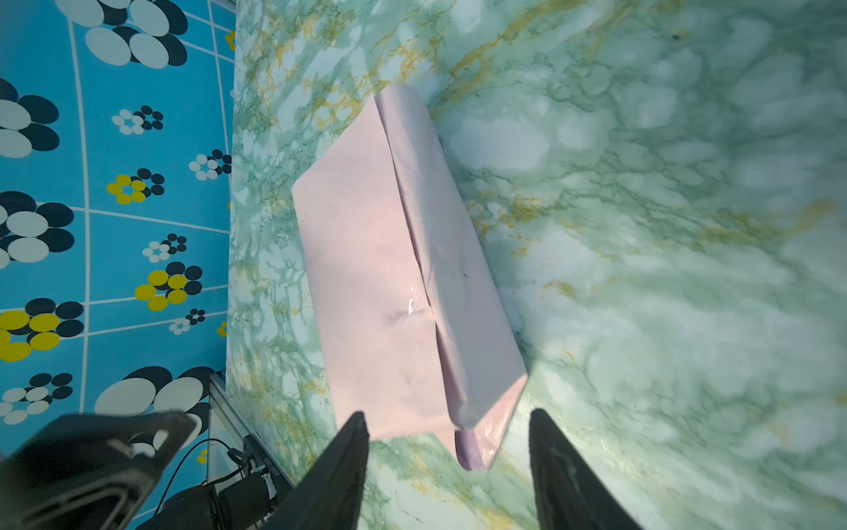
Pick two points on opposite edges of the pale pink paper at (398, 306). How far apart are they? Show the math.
True size ≈ 25.5 cm
Edge pixels: (337, 140), (452, 453)
Size in pixels = √((452 − 337)² + (453 − 140)²) = 333 px
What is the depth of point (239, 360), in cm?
55.3
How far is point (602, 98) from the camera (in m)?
0.184
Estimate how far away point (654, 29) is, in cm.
16.7
